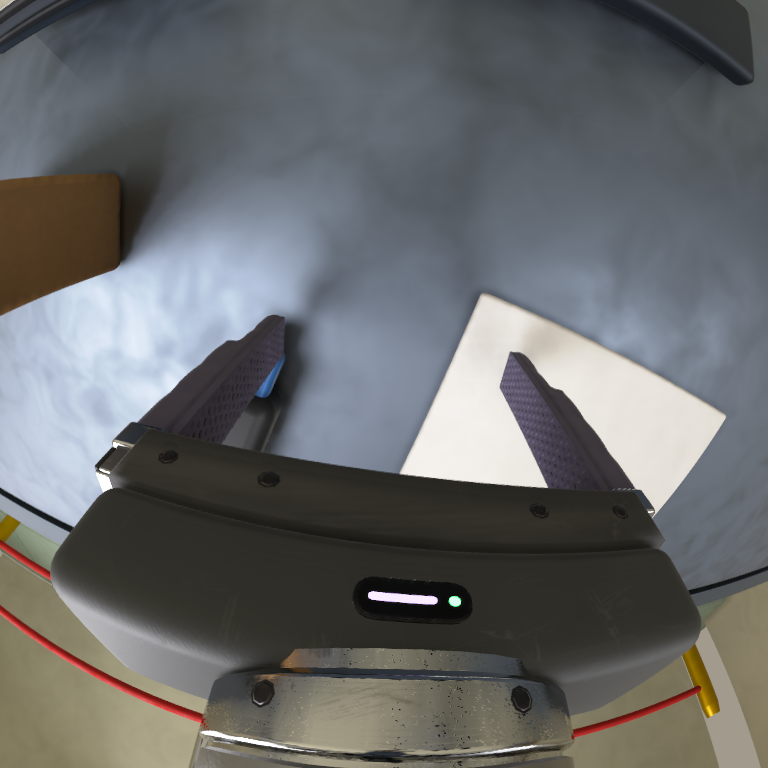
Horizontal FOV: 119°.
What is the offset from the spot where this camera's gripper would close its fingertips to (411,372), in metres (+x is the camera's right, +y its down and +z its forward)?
(0.011, 0.011, 0.033)

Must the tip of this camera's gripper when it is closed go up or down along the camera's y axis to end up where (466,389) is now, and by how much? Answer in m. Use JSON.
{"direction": "down", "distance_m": 0.022}

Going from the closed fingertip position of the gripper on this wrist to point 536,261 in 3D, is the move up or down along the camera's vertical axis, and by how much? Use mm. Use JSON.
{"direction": "up", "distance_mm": 56}

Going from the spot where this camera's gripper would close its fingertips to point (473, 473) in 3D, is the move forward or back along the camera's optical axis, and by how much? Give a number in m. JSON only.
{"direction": "forward", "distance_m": 0.062}

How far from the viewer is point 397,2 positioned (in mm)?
133

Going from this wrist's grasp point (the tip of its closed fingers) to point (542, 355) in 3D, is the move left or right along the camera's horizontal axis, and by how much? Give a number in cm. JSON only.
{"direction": "right", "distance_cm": 9.6}

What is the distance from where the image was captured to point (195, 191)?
189mm

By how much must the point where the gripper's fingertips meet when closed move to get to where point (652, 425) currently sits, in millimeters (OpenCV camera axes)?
(213, 52, 38)

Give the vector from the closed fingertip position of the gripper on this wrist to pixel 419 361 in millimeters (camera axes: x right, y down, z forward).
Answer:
(16, 4, 29)

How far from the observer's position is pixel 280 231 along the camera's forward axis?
202 millimetres

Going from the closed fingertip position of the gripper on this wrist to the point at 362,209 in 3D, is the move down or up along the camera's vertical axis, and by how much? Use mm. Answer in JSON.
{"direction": "up", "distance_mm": 82}

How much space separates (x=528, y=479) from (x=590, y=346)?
11.6 centimetres

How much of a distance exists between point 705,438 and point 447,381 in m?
0.266

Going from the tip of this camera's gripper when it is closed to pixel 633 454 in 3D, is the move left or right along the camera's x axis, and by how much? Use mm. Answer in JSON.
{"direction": "right", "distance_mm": 204}

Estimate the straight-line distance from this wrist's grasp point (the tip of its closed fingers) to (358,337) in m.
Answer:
0.035

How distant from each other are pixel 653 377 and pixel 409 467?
0.200 metres

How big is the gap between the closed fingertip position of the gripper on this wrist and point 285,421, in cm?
10.6

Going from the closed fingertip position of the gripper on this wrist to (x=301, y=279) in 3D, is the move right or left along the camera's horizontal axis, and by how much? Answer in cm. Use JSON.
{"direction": "left", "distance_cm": 5.7}

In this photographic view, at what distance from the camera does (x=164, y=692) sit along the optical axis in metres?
1.923

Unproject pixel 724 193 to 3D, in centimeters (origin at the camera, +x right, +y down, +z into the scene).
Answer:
(25.2, -14.1, 16.3)
